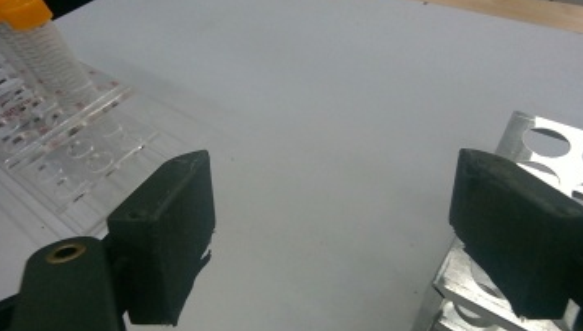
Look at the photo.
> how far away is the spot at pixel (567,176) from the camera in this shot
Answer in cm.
roughly 14 cm
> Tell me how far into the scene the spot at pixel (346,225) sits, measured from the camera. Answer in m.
roughly 0.22 m
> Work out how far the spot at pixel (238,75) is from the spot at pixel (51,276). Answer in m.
roughly 0.30 m
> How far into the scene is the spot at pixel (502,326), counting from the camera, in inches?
roughly 4 in
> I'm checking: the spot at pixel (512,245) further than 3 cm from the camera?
yes
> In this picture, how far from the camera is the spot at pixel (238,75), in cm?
roughly 34 cm
